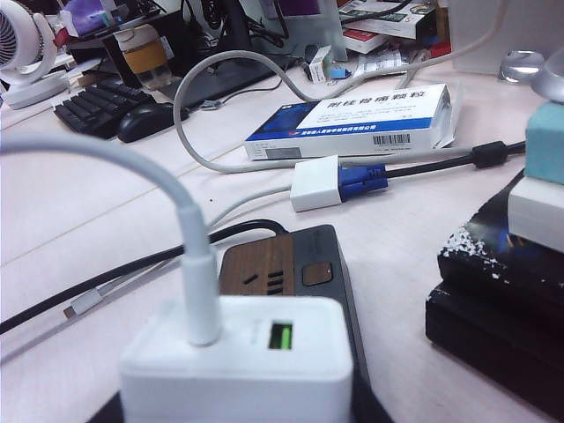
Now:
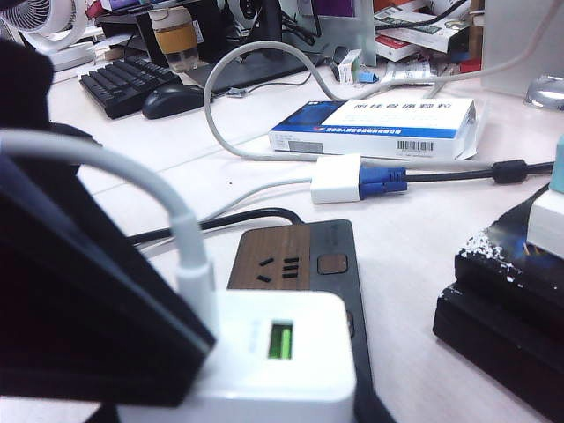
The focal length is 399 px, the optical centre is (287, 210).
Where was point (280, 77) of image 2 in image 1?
[253, 84]
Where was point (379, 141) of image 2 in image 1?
[355, 139]
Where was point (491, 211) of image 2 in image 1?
[475, 198]
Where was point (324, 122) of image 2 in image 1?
[299, 126]
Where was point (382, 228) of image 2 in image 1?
[366, 230]
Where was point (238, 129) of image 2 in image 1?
[215, 143]
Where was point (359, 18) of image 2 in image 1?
[324, 15]
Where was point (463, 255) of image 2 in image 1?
[446, 254]
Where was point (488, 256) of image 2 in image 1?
[471, 253]
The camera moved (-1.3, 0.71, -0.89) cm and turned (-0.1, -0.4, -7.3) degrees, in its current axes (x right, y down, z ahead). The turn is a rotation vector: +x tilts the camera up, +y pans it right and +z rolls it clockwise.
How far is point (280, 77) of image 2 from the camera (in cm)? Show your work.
Same point in image 1: (253, 84)
Lens distortion: small
Without the rotation = (253, 84) rotated by (0.1, 0.4, 7.3) degrees = (272, 80)
Parallax in x = 272 - 280 = -8 px, too small to triangulate
Depth ~ 71.8 cm
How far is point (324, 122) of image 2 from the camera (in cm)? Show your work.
Same point in image 1: (299, 126)
Lens distortion: small
Without the rotation = (299, 126) rotated by (0.1, 0.4, 7.3) degrees = (312, 128)
Parallax in x = 312 - 324 = -12 px
Pixels from centre = 312 - 287 = 25 px
Depth = (focal length * move right - pixels from centre * move ahead) / parallax = (399 * (-1.3) - 25 * (-0.89)) / (-12) = (-518.7 - (-22.25)) / (-12) = -496.45 / (-12) = 41.4 cm
